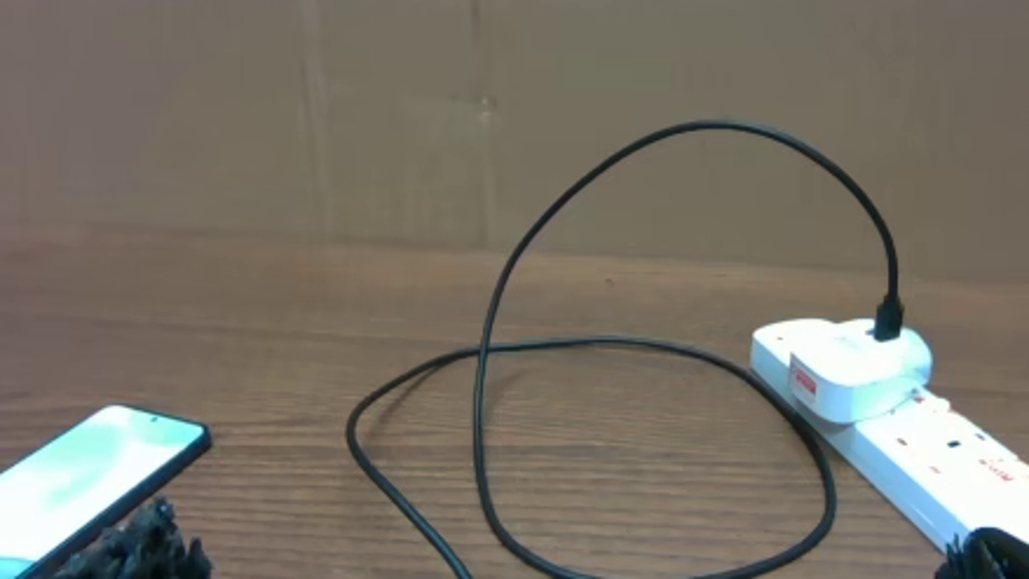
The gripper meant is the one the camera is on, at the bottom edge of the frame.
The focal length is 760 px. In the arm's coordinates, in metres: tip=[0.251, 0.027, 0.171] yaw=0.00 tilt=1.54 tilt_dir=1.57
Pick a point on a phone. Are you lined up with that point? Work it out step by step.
Phone: at (24, 521)
Spot straight below the gripper: below the image
Gap right in the image ≈ -0.257 m
Gap up in the image ≈ 0.191 m
Image right, in the arm's axes = (cos(yaw), sin(yaw)) = (cos(0.00), sin(0.00)) = (1.000, 0.000)
Image up, in the arm's axes = (-sin(yaw), cos(yaw)) = (0.000, 1.000)
Move = gap right * image right + gap up * image up = -0.257 * (1.000, 0.000) + 0.191 * (0.000, 1.000) = (-0.257, 0.191) m
Goal = tip + move = (0.251, 0.027) + (-0.257, 0.191) = (-0.006, 0.218) m
Length of the move = sqrt((-0.257)^2 + 0.191^2) = 0.320 m
Lined up (within 0.02 m)? 0.320 >= 0.02, so no
